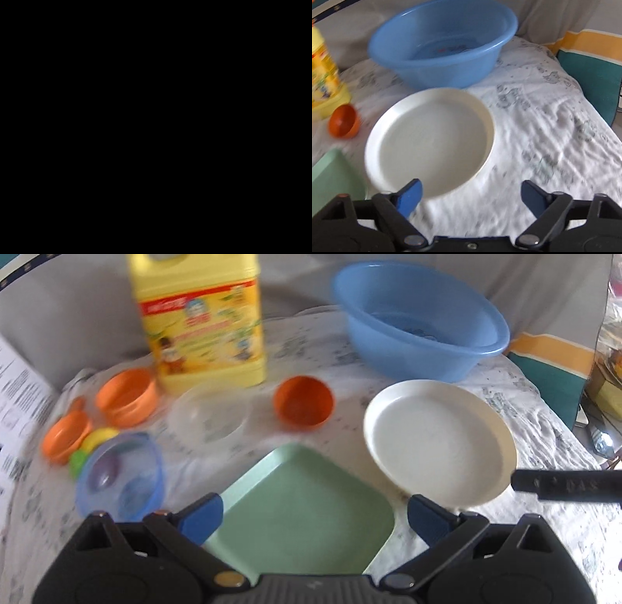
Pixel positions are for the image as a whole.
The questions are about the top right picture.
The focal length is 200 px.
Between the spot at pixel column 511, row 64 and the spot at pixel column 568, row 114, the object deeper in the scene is the spot at pixel column 511, row 64.
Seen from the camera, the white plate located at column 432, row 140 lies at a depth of 27.2 cm.
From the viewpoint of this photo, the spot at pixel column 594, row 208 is 6.6 cm away.
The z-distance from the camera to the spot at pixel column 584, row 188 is 19.1 cm.
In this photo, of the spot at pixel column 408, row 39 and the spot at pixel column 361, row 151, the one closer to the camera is the spot at pixel column 361, row 151.
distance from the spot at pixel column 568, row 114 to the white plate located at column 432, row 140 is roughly 20.4 cm
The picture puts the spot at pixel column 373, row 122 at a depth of 31.7 cm.
